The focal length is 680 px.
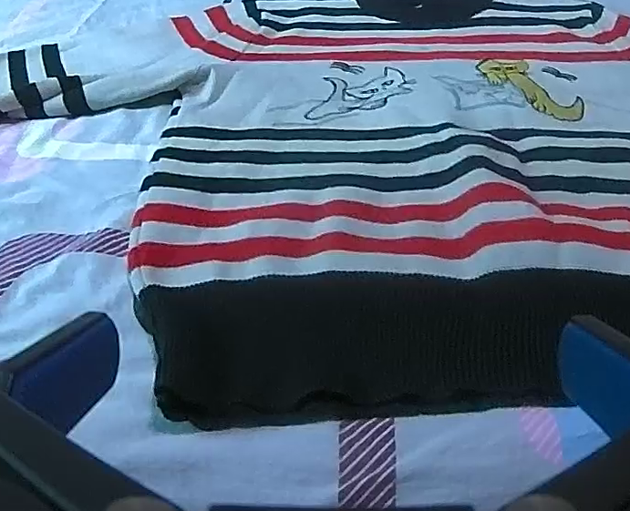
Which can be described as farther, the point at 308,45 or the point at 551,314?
the point at 308,45

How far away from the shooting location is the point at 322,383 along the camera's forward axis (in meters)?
0.297

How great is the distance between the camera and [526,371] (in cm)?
29.3

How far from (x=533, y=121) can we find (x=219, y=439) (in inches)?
12.66

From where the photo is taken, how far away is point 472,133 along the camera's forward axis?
43.4cm

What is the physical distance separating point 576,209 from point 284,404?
0.697ft

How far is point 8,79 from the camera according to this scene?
1.773ft

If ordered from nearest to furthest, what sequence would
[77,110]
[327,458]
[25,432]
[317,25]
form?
[25,432]
[327,458]
[77,110]
[317,25]

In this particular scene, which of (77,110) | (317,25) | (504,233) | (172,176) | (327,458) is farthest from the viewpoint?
(317,25)

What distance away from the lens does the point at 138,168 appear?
17.40 inches

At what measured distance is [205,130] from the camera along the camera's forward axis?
46.7 cm

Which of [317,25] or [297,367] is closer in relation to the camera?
[297,367]

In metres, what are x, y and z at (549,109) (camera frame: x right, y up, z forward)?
(0.176, 0.106, 0.471)

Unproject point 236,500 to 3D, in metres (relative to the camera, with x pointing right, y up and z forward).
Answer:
(-0.032, -0.100, 0.258)

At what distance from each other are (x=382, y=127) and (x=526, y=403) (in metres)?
0.247

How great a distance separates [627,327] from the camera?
30.5 cm

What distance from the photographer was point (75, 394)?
124 mm

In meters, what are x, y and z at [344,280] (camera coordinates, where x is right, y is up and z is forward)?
(0.015, -0.013, 0.347)

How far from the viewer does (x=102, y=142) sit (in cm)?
46.9

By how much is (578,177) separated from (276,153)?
0.199 m

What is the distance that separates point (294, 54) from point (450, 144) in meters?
0.198

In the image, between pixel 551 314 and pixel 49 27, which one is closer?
pixel 551 314

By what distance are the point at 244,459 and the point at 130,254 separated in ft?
0.482
